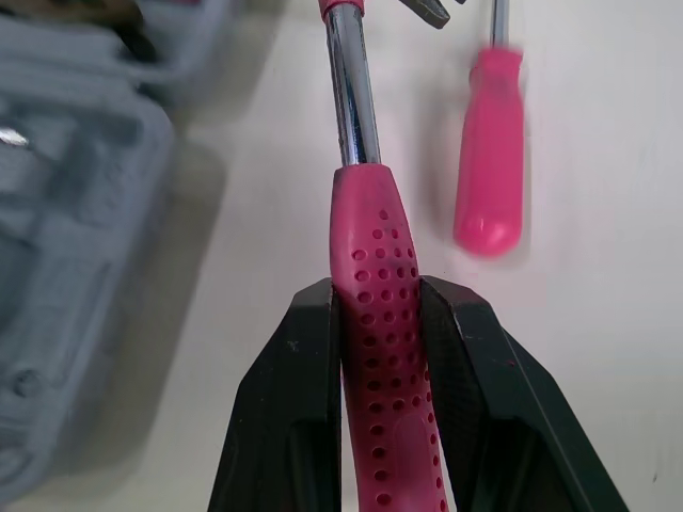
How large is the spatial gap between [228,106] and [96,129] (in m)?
0.044

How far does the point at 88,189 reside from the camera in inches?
5.12

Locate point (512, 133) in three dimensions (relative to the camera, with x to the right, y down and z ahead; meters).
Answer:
(0.059, -0.043, 0.142)

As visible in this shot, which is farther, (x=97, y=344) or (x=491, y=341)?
(x=97, y=344)

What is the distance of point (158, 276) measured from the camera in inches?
5.01

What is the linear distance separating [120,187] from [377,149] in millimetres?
79

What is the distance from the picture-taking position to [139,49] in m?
0.145

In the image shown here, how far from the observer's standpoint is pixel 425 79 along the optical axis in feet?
0.540

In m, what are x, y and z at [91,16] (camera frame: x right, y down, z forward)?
(-0.089, -0.086, 0.148)

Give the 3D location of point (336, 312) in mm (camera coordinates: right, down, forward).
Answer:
(-1, 10, 81)

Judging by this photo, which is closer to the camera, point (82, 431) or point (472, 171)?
point (82, 431)

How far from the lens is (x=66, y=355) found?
109mm

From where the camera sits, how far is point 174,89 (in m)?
0.143

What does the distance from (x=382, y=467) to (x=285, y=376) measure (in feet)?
0.125

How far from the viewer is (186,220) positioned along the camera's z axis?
0.135 m

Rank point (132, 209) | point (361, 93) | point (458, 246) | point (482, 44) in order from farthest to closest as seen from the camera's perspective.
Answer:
point (482, 44) → point (458, 246) → point (132, 209) → point (361, 93)

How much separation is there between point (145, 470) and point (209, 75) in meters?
0.130

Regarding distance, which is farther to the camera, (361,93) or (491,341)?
(361,93)

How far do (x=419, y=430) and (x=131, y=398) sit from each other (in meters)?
0.080

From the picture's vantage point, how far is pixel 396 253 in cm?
9.1

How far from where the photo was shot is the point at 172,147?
133 millimetres

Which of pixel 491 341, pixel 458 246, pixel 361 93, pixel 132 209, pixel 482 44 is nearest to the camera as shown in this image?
pixel 491 341

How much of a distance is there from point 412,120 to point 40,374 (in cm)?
14.5
